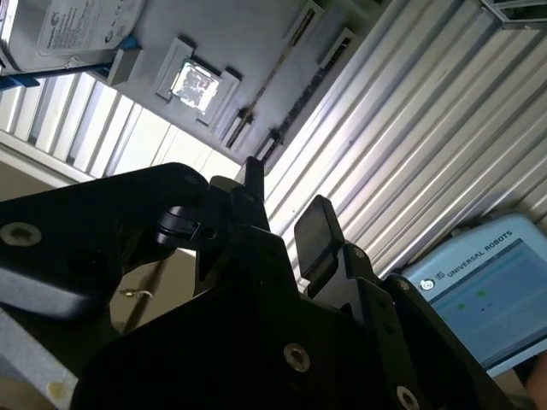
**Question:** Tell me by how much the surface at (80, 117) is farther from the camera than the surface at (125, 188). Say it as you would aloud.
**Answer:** twenty-five centimetres

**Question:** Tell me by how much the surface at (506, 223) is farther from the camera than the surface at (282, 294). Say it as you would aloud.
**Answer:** twenty-eight centimetres

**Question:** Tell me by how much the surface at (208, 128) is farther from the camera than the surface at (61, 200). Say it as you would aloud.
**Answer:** twenty-five centimetres

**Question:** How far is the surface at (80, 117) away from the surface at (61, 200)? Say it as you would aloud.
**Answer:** thirty-one centimetres

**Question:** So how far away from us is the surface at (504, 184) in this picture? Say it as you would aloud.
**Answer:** thirty-six centimetres

